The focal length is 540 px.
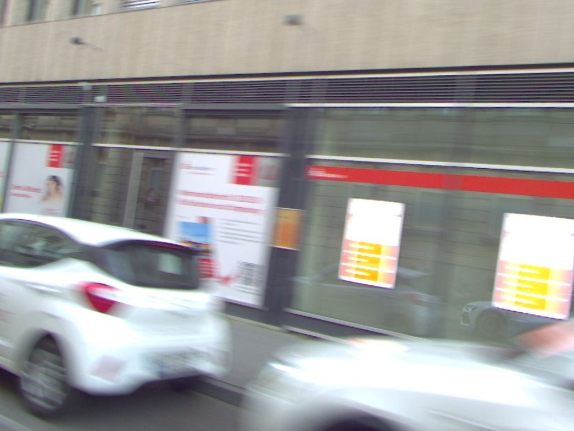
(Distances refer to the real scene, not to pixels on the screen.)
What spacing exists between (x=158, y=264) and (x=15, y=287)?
1.14m

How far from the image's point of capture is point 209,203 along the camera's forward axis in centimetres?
958

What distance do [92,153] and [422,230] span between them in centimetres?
704

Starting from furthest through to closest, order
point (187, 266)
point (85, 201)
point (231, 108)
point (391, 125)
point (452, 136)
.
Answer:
point (85, 201)
point (231, 108)
point (391, 125)
point (452, 136)
point (187, 266)

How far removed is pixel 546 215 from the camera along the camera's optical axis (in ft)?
22.5

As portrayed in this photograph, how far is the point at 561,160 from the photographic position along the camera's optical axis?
7.22m

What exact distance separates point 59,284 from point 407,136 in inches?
229

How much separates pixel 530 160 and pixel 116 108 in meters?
8.24

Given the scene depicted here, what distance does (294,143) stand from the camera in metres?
8.78

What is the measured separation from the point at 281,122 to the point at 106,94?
12.5 feet

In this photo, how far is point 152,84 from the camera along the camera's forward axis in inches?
420

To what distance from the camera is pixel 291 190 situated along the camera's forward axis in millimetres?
8699

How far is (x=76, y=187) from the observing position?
11.5 meters

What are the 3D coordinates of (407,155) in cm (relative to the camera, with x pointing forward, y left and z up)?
(843, -189, 89)

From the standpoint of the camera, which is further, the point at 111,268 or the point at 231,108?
the point at 231,108

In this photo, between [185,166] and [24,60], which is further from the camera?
[24,60]

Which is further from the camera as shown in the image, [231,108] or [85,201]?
[85,201]

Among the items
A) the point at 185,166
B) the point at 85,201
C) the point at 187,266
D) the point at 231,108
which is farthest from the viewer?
the point at 85,201

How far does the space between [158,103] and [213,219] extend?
259cm

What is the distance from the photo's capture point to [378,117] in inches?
338

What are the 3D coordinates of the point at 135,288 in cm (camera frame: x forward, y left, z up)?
(429, 118, -56)

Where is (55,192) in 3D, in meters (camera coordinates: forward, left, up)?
(11.86, 4.95, 0.47)

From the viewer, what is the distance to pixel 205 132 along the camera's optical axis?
1227 centimetres
